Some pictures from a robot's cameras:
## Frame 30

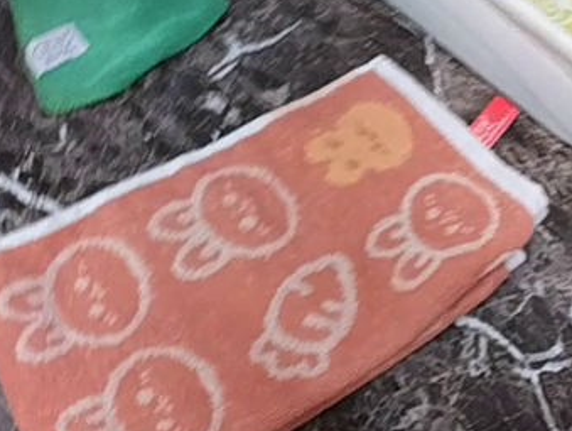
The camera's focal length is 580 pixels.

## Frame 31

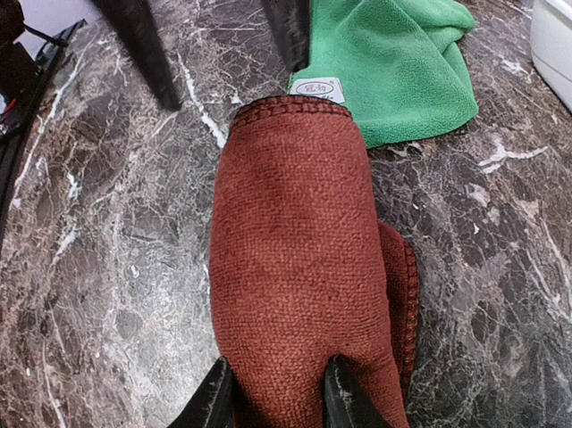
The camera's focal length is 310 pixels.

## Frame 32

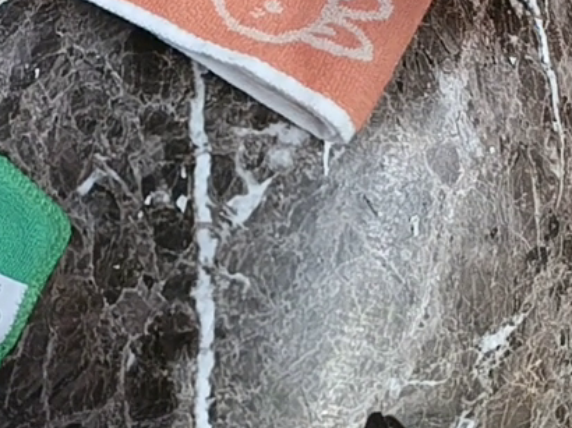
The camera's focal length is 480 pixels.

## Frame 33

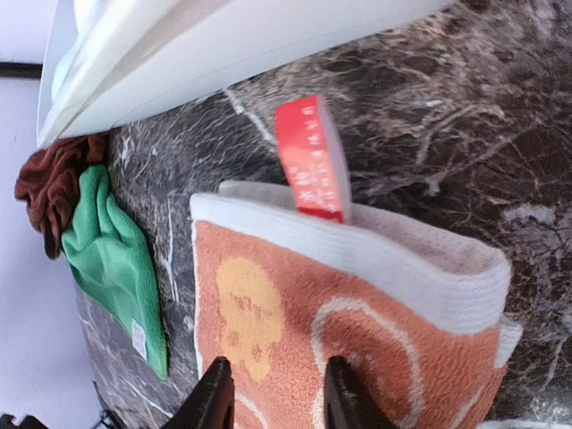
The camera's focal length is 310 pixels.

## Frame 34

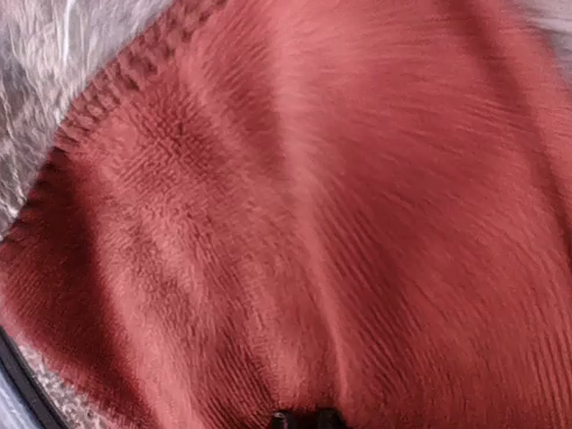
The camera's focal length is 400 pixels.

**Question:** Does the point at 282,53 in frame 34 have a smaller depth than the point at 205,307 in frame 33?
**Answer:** Yes

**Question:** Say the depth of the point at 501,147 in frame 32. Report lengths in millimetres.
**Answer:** 195 millimeters

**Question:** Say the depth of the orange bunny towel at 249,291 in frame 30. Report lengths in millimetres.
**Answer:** 244 millimeters

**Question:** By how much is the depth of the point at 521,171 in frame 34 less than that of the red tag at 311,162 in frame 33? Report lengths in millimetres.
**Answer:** 20 millimeters

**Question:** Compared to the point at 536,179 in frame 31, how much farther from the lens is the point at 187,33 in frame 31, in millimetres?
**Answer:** 130 millimeters

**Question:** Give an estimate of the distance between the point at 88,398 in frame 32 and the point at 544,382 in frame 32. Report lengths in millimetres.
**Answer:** 199 millimeters

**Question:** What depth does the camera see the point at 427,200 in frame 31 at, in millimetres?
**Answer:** 148 millimeters

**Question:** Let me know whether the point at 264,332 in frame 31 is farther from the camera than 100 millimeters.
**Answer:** No

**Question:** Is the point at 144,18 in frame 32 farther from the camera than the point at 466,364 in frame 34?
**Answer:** Yes

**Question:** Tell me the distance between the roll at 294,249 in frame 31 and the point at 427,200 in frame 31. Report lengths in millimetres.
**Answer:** 100 millimeters

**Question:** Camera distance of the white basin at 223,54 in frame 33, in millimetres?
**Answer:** 81 millimeters

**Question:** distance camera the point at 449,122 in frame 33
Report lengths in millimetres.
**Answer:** 79 millimeters

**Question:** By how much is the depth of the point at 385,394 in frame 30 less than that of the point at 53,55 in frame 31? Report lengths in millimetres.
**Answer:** 75 millimeters

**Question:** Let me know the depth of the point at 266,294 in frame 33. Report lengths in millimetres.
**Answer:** 113 millimeters

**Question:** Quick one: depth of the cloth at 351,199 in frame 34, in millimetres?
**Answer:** 77 millimeters

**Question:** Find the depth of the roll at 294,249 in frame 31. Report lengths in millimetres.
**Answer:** 83 millimeters

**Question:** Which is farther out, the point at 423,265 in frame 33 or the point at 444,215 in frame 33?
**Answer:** The point at 444,215 in frame 33

